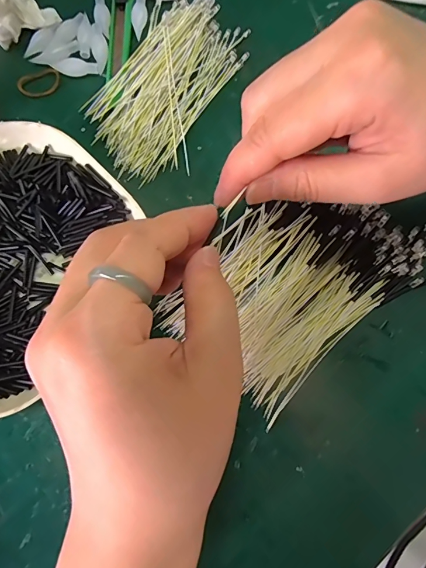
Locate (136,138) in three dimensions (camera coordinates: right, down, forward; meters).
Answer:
(-0.047, -0.089, 0.233)

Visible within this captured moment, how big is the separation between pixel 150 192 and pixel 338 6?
0.187m

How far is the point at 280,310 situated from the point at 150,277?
0.330 ft

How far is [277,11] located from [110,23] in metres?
0.115

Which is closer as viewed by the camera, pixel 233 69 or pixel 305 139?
pixel 305 139

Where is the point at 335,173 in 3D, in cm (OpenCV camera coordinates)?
(4.6, -4.1, 14.6)

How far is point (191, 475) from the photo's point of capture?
0.405 feet

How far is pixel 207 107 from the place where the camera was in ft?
0.796

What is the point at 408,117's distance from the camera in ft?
0.411

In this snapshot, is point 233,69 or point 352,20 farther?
point 233,69

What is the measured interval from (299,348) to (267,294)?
0.032 meters

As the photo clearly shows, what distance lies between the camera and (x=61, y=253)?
0.722ft

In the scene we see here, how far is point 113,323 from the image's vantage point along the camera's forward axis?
0.110 m

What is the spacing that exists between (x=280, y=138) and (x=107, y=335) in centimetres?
8.8

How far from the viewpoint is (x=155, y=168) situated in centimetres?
23.4

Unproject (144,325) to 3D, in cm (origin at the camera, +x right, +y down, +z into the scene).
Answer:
(-2.0, 1.2, 11.8)

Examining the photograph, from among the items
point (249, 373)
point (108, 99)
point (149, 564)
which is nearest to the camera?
point (149, 564)

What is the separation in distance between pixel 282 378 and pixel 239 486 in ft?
0.187

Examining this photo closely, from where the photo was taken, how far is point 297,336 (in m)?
0.209

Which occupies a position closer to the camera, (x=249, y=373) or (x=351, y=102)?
(x=351, y=102)

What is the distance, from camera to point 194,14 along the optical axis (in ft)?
0.806

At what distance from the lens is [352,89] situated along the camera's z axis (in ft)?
0.396

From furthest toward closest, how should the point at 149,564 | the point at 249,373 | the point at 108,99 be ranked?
the point at 108,99
the point at 249,373
the point at 149,564
